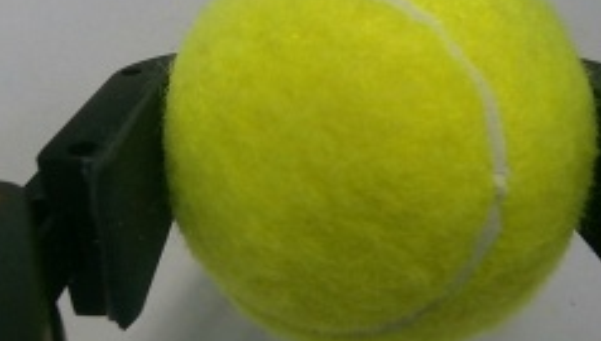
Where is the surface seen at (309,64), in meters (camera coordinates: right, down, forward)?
(0.001, -0.014, 0.074)

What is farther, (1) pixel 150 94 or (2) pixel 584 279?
(2) pixel 584 279

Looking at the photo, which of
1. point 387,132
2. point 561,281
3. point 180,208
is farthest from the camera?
point 561,281

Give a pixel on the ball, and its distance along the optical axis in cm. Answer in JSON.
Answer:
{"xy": [382, 142], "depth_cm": 7.2}

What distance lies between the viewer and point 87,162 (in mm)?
75

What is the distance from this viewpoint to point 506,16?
0.076m

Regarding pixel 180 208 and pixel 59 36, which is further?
pixel 59 36

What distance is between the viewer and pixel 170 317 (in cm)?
14.6

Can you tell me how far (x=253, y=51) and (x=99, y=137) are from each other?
2.6cm

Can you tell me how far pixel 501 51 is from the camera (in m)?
0.073

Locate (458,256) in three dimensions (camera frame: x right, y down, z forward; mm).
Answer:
(22, 12, 75)

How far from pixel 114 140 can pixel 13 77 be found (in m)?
0.102

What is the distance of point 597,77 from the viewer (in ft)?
0.317

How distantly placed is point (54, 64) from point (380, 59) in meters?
0.127

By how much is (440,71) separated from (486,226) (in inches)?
0.86

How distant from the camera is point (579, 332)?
157 millimetres

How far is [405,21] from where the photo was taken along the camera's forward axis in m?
0.072

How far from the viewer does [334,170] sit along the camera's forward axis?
73 mm
